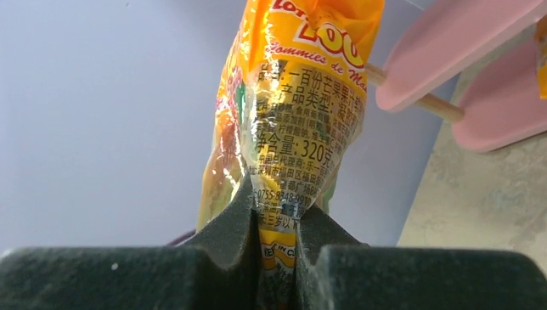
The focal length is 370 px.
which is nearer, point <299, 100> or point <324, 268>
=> point <324, 268>
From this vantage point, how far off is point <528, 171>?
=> 51.7 cm
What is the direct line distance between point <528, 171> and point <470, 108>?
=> 17.3 cm
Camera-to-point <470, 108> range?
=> 65.2 cm
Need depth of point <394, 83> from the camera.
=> 59.6 cm
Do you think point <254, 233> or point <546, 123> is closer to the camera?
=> point <254, 233>
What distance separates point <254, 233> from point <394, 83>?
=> 56.5 cm
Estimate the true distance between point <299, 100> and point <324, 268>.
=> 7.5 cm
